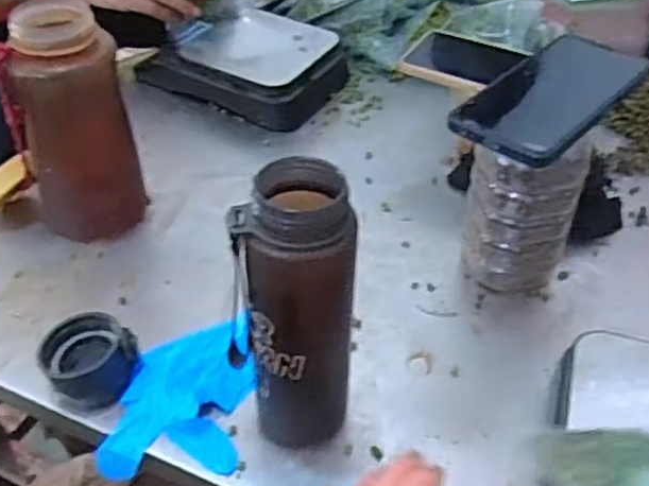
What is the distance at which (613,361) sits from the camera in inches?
18.62

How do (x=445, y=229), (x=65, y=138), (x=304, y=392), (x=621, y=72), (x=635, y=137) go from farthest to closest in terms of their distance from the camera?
(x=635, y=137) → (x=445, y=229) → (x=65, y=138) → (x=621, y=72) → (x=304, y=392)

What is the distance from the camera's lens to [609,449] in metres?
0.367

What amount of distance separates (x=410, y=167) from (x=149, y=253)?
0.276 meters

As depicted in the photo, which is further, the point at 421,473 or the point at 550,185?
the point at 550,185

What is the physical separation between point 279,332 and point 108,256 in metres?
0.277

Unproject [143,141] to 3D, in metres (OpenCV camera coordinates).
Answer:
(-0.193, -0.108, 0.761)

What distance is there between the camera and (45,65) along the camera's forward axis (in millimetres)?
544

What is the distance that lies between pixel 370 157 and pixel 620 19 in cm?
46.5

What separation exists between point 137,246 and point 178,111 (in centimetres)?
21.5

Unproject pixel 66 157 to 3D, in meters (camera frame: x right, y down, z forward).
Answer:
(-0.214, -0.071, 0.593)

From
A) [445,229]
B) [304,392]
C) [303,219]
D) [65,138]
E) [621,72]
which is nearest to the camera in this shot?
[303,219]

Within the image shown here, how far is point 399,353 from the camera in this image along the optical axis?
1.773ft

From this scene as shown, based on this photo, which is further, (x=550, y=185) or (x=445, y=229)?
(x=445, y=229)

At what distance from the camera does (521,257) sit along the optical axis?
0.564 meters

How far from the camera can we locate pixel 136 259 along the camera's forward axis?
626 millimetres

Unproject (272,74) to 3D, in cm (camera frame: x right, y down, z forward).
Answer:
(-5.7, -18.3, 77.5)

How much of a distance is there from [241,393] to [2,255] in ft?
0.886

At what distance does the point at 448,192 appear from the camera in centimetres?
69.4

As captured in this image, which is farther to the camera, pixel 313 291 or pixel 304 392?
pixel 304 392

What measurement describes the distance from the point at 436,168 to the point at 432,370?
26.2cm

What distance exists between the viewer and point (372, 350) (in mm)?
544

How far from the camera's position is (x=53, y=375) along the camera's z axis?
0.501 meters
